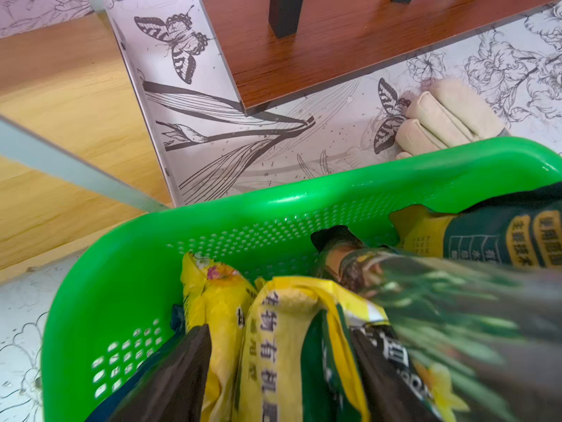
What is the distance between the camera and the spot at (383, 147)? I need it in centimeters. ~27.3 cm
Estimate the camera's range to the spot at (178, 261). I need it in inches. ~6.7 in
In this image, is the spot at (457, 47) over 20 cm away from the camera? Yes
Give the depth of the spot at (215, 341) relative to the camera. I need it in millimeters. ~99 mm
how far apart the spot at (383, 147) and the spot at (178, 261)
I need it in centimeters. ~24.1 cm
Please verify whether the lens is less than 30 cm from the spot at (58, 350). Yes
